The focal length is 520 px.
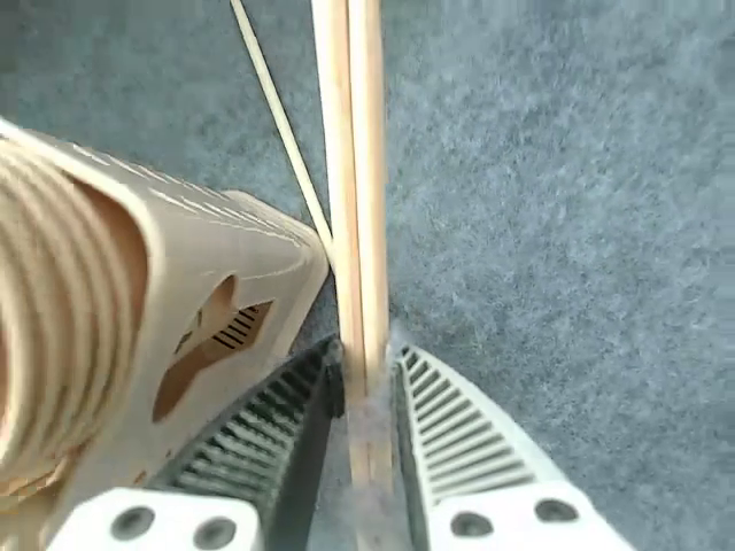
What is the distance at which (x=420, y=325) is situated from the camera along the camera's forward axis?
10.02 inches

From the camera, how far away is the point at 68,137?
0.282 metres

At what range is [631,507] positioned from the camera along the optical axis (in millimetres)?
241

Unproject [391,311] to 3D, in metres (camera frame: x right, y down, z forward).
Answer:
(0.012, 0.018, 0.257)

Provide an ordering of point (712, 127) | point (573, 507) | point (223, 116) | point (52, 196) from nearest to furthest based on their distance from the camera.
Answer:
point (573, 507) → point (52, 196) → point (712, 127) → point (223, 116)

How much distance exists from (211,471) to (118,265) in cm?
4.6

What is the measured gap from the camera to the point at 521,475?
8.6 cm

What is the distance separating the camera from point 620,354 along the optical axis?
9.48 inches

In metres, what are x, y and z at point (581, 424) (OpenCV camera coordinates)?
(0.101, 0.070, 0.244)

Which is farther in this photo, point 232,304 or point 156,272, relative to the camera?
point 232,304

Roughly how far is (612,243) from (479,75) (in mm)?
100

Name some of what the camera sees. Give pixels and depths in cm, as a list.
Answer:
- beige plastic basket (247, 247): 16.2 cm

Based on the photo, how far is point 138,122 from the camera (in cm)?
27.5

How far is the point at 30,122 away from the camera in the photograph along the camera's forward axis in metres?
0.285

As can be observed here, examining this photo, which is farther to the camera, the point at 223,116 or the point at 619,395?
the point at 223,116

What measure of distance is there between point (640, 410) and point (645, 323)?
0.132 ft

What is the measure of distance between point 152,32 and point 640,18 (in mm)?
237

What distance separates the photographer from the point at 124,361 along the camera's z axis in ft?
0.371
